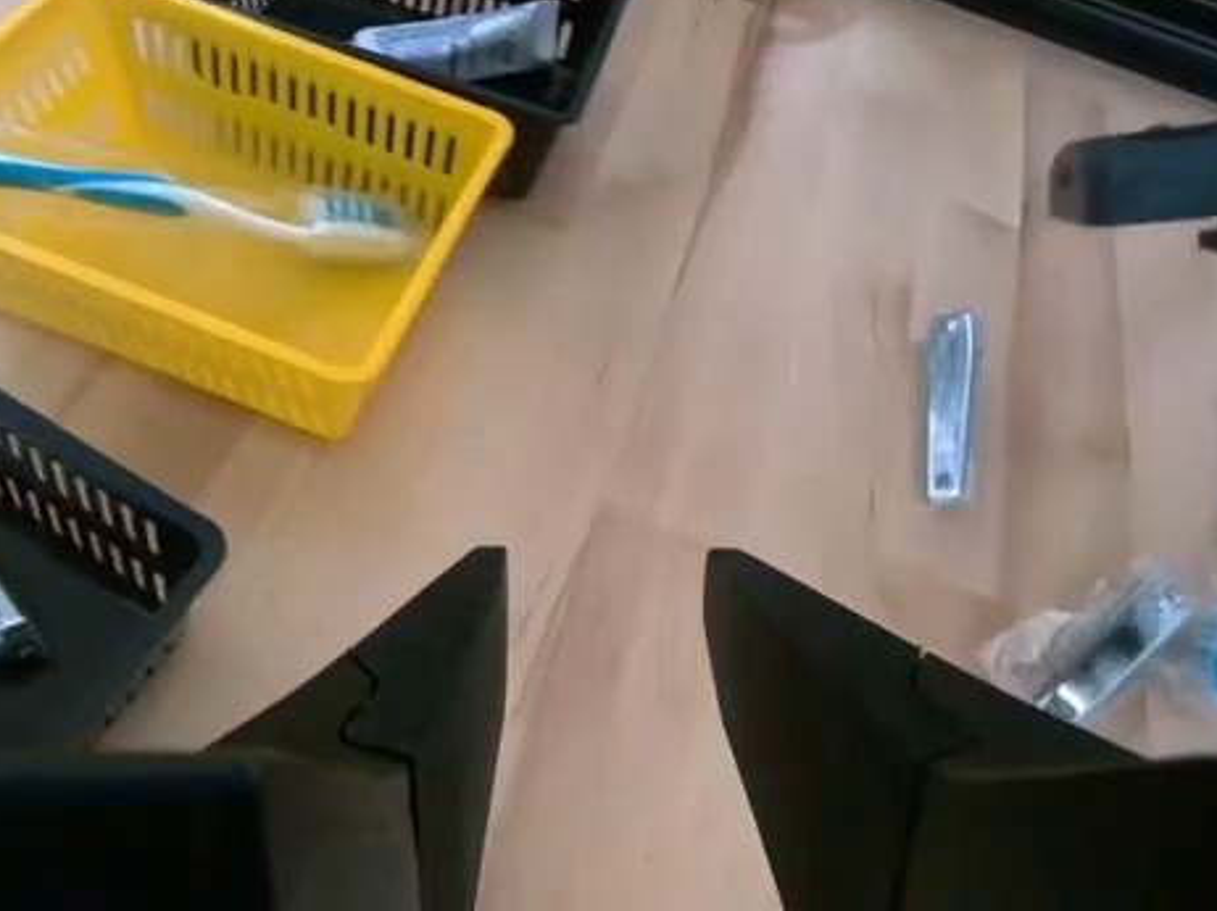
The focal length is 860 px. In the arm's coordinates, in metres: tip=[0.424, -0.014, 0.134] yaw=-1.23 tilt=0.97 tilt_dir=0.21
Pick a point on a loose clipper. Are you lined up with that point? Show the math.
Loose clipper: at (949, 406)
Spot straight below the gripper: (478, 810)
Gap right in the image ≈ 0.161 m
Gap up in the image ≈ 0.137 m
Image right, in the arm's axes = (cos(yaw), sin(yaw)) = (cos(-1.23), sin(-1.23)) = (0.334, -0.942)
Image up, in the arm's axes = (-sin(yaw), cos(yaw)) = (0.942, 0.334)
Move = gap right · image right + gap up · image up = 0.161 · (0.334, -0.942) + 0.137 · (0.942, 0.334) = (0.183, -0.106) m
New position = tip + move = (0.424, -0.014) + (0.183, -0.106) = (0.607, -0.120) m
Length of the move = √(0.183² + (-0.106)²) = 0.211 m
Lined up (within 0.02 m)? 0.211 ≥ 0.02, so no
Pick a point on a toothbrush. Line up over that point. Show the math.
Toothbrush: at (106, 188)
Spot straight below the gripper: (478, 810)
Gap right in the image ≈ -0.118 m
Gap up in the image ≈ 0.148 m
Image right, in the arm's axes = (cos(yaw), sin(yaw)) = (cos(-1.23), sin(-1.23)) = (0.334, -0.942)
Image up, in the arm's axes = (-sin(yaw), cos(yaw)) = (0.942, 0.334)
Move = gap right · image right + gap up · image up = -0.118 · (0.334, -0.942) + 0.148 · (0.942, 0.334) = (0.100, 0.161) m
New position = tip + move = (0.424, -0.014) + (0.100, 0.161) = (0.524, 0.147) m
Length of the move = √(0.100² + 0.161²) = 0.190 m
Lined up before moving (within 0.02 m)? 0.190 ≥ 0.02, so no
